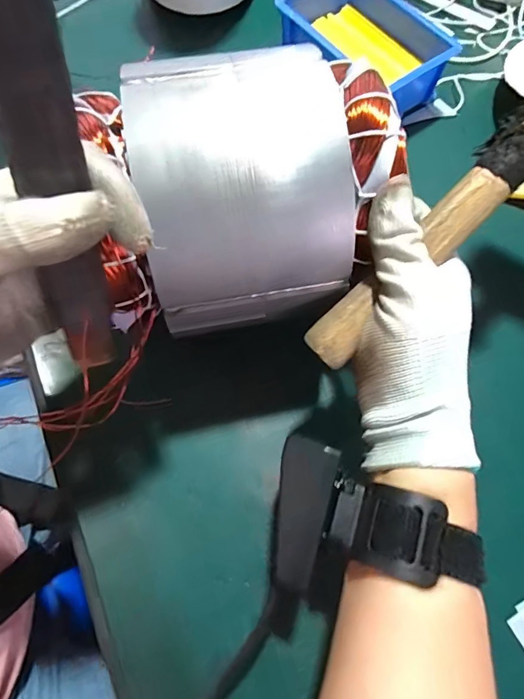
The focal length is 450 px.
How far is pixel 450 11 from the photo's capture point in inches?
17.09

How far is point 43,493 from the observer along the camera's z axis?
0.481m

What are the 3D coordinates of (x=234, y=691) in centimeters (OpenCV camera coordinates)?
(-1.5, 18.6, 26.1)

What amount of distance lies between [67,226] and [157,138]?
0.075 meters

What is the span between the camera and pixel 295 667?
262mm

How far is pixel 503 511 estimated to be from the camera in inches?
11.80

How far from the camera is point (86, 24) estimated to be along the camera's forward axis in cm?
45.0

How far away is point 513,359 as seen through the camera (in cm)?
32.4

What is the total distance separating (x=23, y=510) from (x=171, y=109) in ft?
1.428

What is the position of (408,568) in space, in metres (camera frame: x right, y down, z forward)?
(0.061, 0.090, 0.193)

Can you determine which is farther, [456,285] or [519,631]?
[519,631]

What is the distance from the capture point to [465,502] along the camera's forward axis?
0.205 metres

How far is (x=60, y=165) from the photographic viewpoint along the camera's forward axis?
0.159m

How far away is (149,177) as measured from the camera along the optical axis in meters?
0.209

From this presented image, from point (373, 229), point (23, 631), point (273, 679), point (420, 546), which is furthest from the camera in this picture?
point (23, 631)

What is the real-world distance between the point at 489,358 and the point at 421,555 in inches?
7.11

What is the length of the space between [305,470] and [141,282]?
0.130m

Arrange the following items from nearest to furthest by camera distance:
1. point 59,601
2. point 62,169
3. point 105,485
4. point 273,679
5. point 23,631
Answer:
point 62,169 < point 273,679 < point 105,485 < point 23,631 < point 59,601

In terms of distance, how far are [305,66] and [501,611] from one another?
1.074 ft

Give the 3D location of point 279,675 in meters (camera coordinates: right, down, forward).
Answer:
(0.009, 0.178, 0.262)

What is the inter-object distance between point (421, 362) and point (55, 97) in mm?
183

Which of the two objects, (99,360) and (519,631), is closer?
(99,360)

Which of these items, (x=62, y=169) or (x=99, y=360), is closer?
(x=62, y=169)
